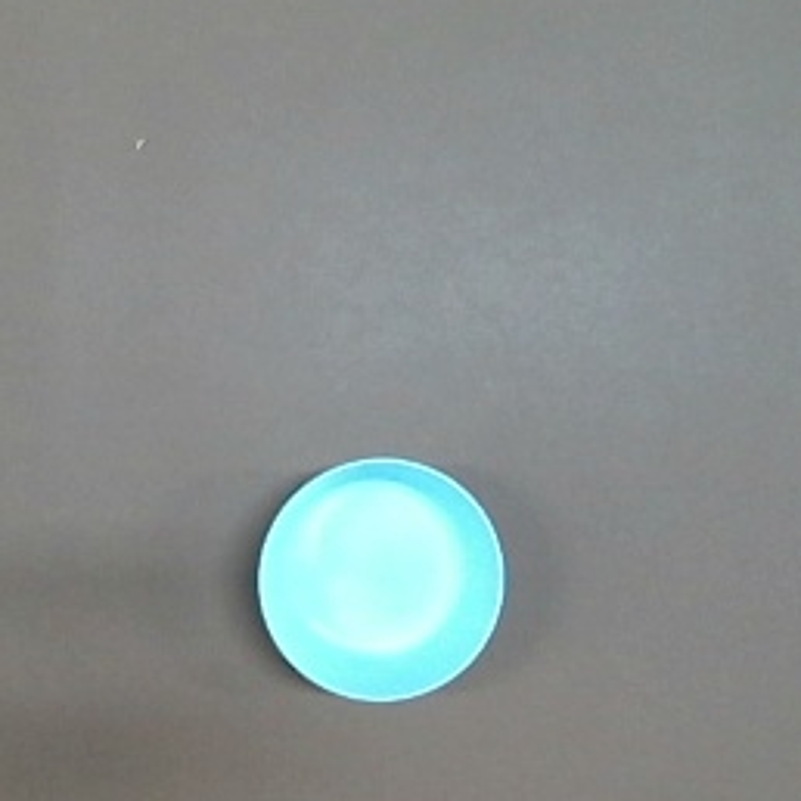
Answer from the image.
**Looking at the picture, what's the actual width of the blue bowl? I need it in inches. Number only.**
4.8

**Give the depth of the blue bowl relative to the camera. I need it in inches. Number only.**
24.5

